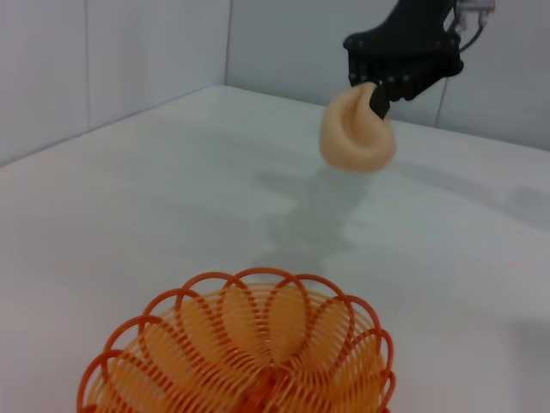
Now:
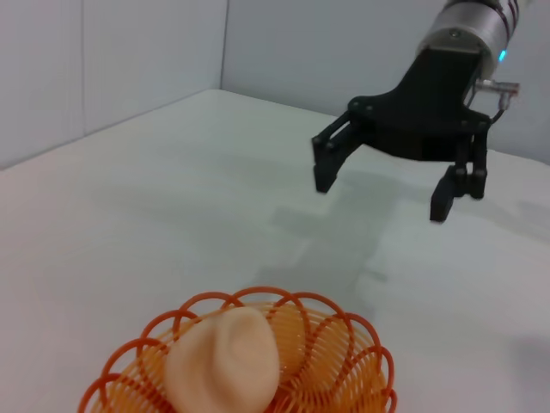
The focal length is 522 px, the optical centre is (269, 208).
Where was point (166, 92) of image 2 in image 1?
[169, 87]
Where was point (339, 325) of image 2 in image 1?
[340, 307]
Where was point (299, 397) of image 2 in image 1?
[298, 377]
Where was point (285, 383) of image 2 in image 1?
[285, 363]
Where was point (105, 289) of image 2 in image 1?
[107, 274]
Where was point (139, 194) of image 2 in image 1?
[142, 184]
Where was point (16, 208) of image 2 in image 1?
[21, 198]
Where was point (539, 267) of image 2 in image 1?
[540, 255]
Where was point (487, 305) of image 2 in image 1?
[487, 292]
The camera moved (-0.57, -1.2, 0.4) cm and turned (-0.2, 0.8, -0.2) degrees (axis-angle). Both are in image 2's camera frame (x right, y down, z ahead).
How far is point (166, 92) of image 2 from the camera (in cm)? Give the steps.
Match in image 1: (169, 87)
Lens distortion: small
With the camera's turn undone = (169, 87) rotated by (0.2, -0.8, 0.2) degrees = (162, 84)
Shift in y = 84 - 92 = -8 px, too small to triangulate
Estimated depth ≈ 77.4 cm
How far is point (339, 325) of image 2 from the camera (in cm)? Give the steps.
Match in image 1: (340, 307)
Lens distortion: small
With the camera's turn undone = (340, 307) rotated by (0.2, -0.8, 0.2) degrees = (332, 305)
Shift in y = 305 - 325 = -20 px
Pixels from centre = 305 - 208 = 97 px
Depth = (focal length · move down - pixels from centre · move ahead) / shift = (522 · (-1.2) - 97 · 0.4) / (-20) = (-626.4 - 38.8) / (-20) = -665.2 / (-20) = 33.3 cm
